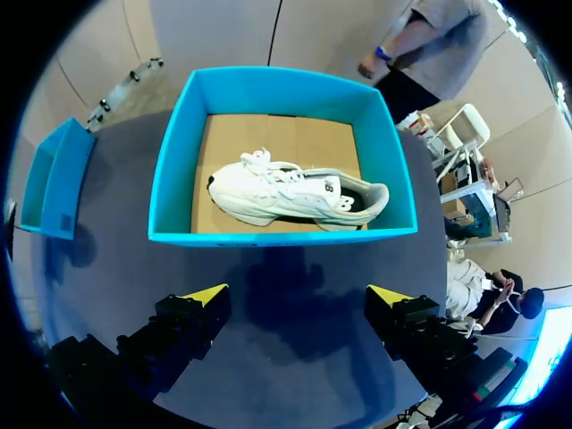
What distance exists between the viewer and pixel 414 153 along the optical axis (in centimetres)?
48.0

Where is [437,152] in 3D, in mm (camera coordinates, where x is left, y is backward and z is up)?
(-1640, -1675, 797)

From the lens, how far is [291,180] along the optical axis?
26.6 centimetres

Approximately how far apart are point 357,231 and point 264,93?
31.7 centimetres

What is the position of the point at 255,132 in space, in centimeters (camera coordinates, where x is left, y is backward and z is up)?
(9.3, -36.7, 18.7)

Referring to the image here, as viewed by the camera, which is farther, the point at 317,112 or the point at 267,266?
the point at 317,112

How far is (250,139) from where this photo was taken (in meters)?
0.362

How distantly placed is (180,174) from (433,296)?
0.666 meters

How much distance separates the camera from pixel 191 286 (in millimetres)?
291

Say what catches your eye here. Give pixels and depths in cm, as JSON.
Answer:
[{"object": "sneaker", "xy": [295, 197], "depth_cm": 25.4}]

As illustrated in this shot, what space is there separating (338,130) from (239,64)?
4.123 ft

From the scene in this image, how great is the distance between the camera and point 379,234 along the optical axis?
0.762 ft

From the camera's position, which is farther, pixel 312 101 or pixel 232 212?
pixel 312 101

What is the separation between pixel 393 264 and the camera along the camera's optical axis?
39.0 cm

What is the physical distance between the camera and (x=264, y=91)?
1.014 ft

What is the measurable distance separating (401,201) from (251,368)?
42.3cm

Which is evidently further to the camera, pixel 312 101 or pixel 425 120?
pixel 425 120

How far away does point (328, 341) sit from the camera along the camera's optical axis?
32.5 cm
